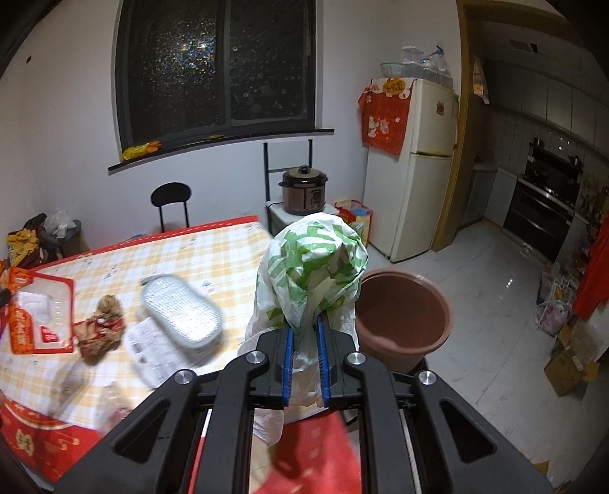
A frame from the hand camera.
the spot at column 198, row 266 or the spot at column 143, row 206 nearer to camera The spot at column 198, row 266
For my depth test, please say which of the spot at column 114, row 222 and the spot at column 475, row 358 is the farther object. The spot at column 114, row 222
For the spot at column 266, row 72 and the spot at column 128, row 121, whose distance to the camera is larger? The spot at column 266, row 72
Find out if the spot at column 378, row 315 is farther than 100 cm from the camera No
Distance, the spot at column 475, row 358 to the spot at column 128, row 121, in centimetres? About 259.4 cm
